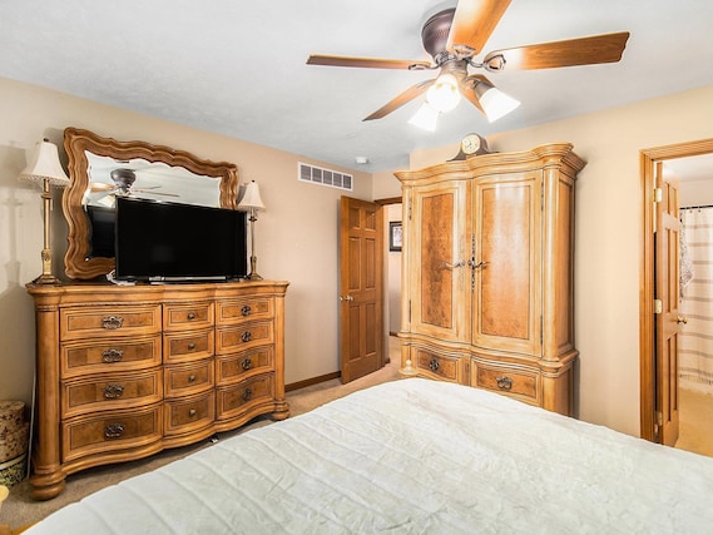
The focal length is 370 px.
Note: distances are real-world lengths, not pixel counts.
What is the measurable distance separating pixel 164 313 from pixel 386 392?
1.65 meters

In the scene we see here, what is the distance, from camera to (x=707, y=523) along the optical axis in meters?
0.85

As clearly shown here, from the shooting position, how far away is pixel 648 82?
2.30 m

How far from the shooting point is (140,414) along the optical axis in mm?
2397

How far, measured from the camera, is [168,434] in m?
2.51

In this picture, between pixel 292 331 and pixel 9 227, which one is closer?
pixel 9 227

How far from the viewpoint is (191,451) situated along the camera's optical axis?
271 centimetres

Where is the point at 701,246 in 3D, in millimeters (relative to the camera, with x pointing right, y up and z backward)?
(3940, 242, -4278)

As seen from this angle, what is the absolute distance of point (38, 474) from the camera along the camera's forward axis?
209 cm

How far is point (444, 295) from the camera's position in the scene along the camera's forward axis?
2.85 metres

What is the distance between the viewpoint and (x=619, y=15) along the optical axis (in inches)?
66.0

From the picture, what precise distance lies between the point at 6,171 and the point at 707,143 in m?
4.39

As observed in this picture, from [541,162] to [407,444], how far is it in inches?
79.9

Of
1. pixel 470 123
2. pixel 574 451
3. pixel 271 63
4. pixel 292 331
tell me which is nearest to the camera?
pixel 574 451

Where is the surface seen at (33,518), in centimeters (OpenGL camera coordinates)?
(-170, -132, -196)

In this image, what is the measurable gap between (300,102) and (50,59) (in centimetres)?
142

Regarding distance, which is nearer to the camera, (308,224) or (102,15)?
(102,15)

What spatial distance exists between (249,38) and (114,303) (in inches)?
68.3

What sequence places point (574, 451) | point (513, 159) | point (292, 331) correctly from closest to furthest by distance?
point (574, 451)
point (513, 159)
point (292, 331)

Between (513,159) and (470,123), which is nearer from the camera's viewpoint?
(513,159)

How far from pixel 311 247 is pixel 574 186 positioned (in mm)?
2527

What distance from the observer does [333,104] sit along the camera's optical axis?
2.65 m

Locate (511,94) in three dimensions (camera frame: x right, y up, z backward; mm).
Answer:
(1048, 1164, -2521)
